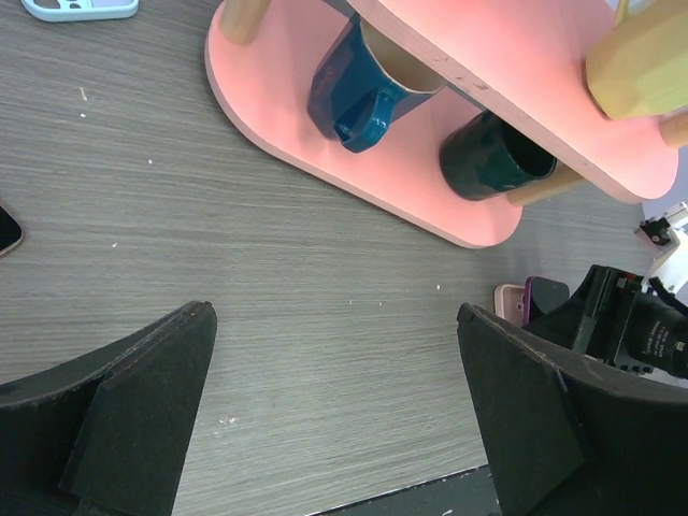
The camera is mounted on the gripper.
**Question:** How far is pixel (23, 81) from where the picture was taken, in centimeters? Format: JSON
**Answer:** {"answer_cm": 29.6}

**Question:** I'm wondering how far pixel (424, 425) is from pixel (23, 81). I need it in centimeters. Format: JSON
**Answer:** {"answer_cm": 43.6}

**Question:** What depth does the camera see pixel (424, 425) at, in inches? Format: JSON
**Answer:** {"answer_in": 16.2}

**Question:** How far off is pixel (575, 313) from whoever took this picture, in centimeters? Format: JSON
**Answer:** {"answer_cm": 39.6}

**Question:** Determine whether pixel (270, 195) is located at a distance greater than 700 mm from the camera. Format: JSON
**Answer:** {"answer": false}

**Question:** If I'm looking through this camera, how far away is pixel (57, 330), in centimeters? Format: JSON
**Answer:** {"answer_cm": 27.8}

